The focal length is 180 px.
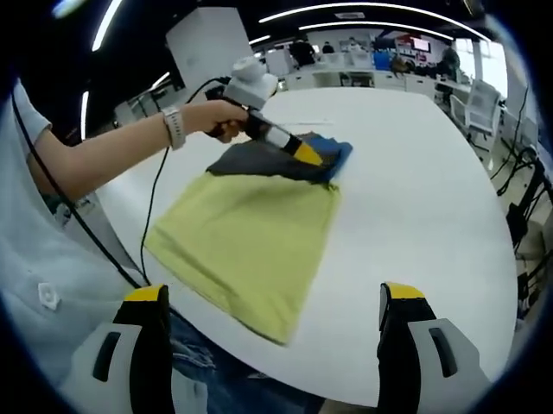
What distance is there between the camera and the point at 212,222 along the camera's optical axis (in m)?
0.313

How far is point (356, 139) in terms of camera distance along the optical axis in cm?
39.1

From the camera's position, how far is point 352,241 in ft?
0.716

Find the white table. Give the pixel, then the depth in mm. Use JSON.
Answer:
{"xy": [416, 216], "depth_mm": 208}

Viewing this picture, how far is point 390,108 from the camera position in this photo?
504mm

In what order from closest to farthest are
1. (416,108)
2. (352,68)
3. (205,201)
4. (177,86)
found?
(205,201), (416,108), (352,68), (177,86)

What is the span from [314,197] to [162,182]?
0.505m

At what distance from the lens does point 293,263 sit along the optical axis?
0.218 metres

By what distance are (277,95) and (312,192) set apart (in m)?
0.953

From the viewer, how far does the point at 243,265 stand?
0.767 feet

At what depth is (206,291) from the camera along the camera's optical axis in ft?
0.722

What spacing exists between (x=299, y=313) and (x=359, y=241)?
117 mm

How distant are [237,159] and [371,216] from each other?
0.344m

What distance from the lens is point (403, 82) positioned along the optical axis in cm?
131.6

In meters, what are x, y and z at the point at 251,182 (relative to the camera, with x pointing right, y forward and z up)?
(-0.043, 0.363, 0.049)

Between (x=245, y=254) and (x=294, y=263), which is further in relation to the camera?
(x=245, y=254)

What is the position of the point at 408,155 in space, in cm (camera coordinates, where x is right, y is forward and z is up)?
(28.8, 30.2, 11.0)

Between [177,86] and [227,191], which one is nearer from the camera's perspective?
[227,191]
